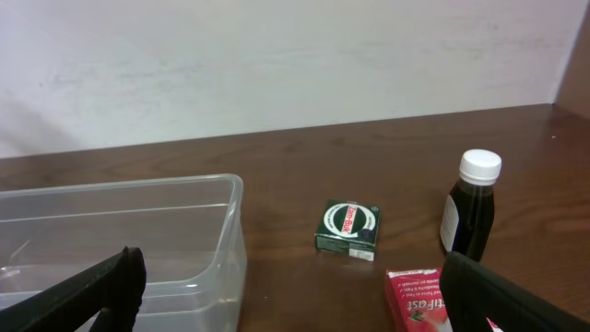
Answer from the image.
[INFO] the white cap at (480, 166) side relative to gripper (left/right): right
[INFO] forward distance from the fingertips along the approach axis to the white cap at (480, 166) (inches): 6.1
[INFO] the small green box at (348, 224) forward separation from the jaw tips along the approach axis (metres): 0.195
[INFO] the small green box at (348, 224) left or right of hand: right
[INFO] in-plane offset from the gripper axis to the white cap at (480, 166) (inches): 6.1 right; 1.3 down
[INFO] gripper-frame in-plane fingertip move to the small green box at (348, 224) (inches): 2.3 right; 4.8 down
